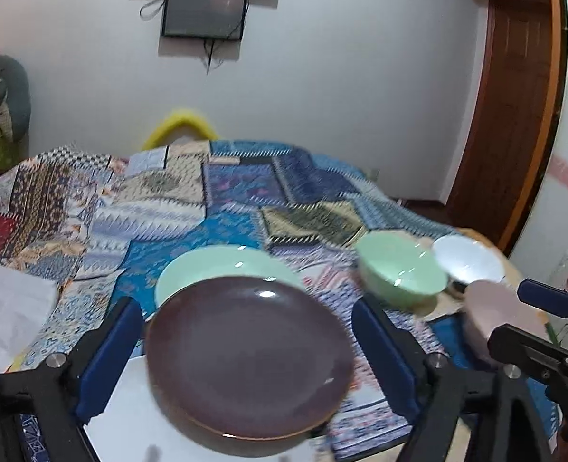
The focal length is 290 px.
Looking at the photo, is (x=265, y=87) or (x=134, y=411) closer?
(x=134, y=411)

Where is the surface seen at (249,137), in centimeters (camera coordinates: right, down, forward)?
(-18.7, -52.2, 155.8)

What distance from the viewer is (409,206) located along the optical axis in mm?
2241

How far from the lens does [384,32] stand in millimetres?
1430

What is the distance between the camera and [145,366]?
0.731 feet

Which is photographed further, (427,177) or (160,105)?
(427,177)

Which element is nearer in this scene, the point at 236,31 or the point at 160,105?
the point at 236,31

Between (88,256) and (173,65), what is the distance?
118.4cm

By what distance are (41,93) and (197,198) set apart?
4.174 ft

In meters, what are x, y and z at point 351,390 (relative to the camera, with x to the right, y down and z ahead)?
(0.069, 0.152, 0.245)

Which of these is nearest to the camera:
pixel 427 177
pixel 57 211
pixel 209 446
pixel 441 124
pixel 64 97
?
pixel 209 446

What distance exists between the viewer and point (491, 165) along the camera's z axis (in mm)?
1767

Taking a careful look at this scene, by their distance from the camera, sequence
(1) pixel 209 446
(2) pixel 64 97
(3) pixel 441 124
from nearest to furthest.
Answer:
(1) pixel 209 446, (2) pixel 64 97, (3) pixel 441 124

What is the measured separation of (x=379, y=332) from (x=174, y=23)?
1.48 meters

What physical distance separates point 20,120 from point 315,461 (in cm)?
167.4

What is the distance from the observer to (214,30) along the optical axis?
1125 millimetres

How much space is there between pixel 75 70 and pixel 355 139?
1699 mm

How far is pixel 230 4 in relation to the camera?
107.1 centimetres

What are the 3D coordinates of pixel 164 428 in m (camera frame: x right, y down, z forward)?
(-0.091, 0.162, 0.182)

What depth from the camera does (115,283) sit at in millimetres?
350

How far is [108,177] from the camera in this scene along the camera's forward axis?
0.73m

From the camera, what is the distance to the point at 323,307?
0.31m
